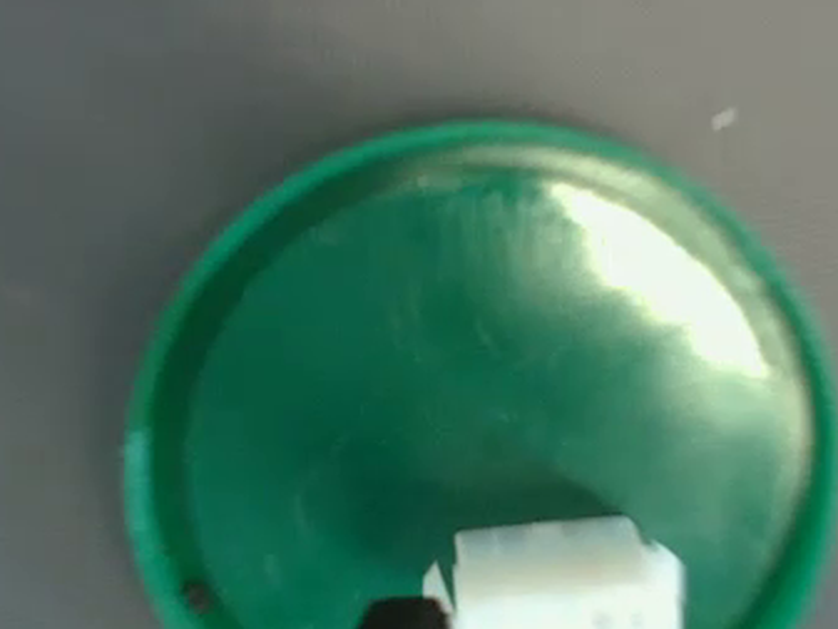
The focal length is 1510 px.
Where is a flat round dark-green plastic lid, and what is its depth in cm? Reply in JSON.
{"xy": [307, 361], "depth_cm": 17.4}
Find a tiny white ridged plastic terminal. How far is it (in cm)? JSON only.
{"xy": [550, 615], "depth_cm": 16.4}
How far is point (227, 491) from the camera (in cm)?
17.8
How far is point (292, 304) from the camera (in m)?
0.172
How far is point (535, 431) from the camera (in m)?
0.179
